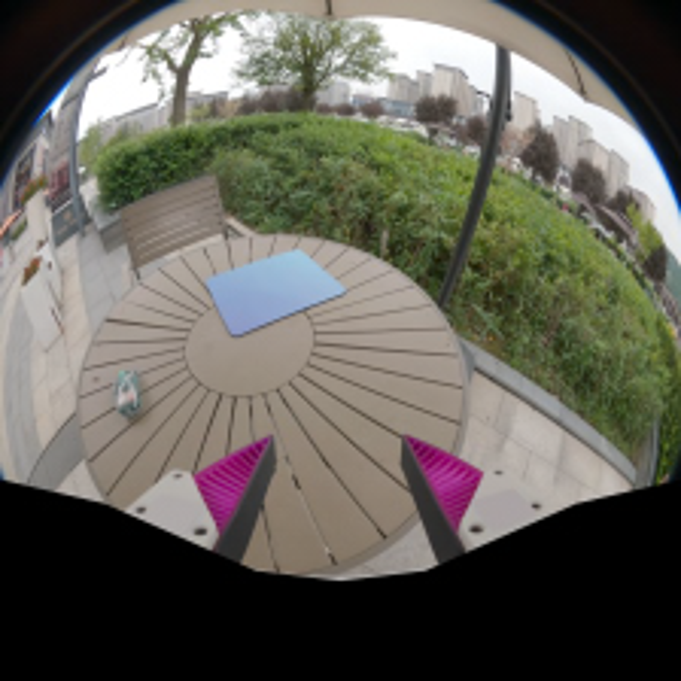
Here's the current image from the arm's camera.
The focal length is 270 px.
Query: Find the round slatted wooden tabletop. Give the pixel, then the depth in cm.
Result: 305,381, 41.5 cm
